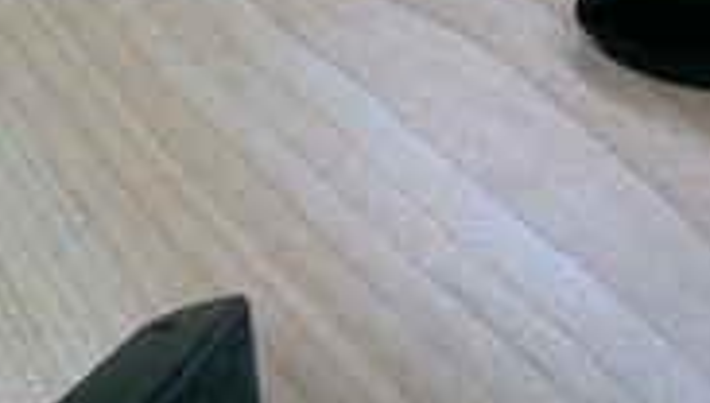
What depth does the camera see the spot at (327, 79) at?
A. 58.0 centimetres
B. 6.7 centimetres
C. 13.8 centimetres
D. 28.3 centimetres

C

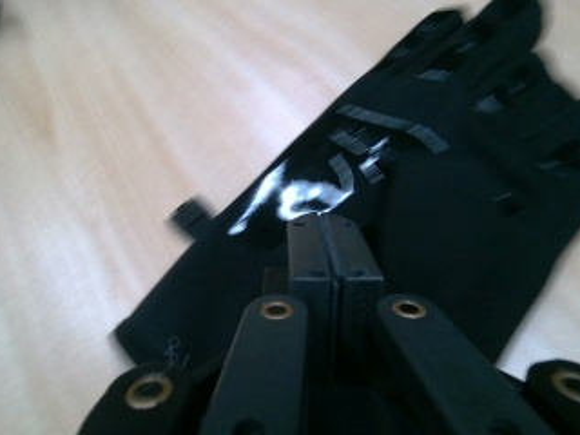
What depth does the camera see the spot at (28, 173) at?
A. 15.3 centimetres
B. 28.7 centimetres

A

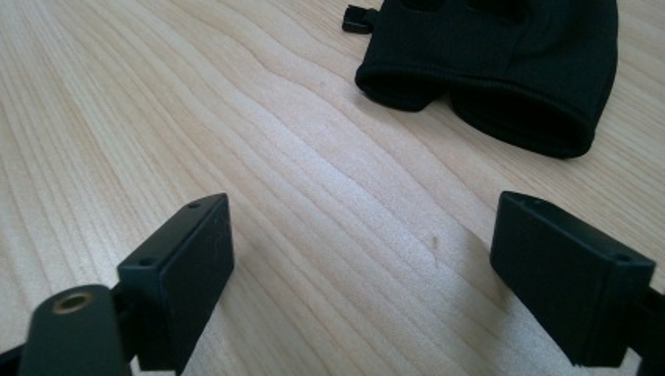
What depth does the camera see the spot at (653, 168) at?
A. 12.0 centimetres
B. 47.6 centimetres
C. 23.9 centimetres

A

